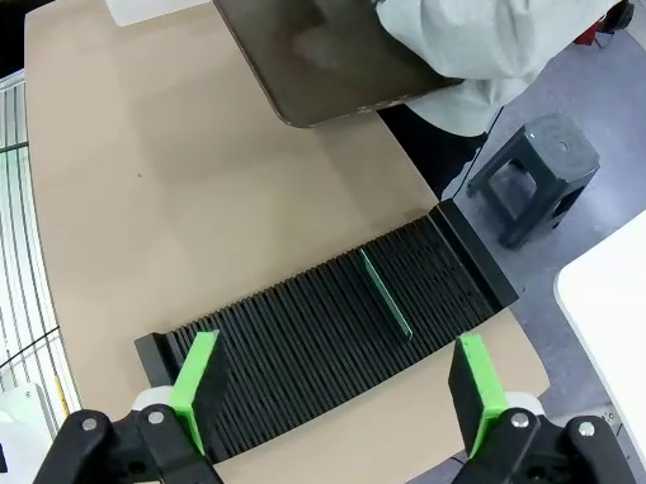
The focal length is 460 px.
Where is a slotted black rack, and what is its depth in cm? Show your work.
Location: (312, 341)
Opposite edges: (303, 273), (358, 394)
Size in pixels = √((358 - 303)² + (394 - 273)²) = 133 px
Physical size ≈ 17.7 cm
Depth = focal length × physical size / size in pixels = 460 × 17.7 / 133 = 61.2 cm
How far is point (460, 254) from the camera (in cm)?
63.3
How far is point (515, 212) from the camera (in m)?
1.74
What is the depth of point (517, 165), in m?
1.86
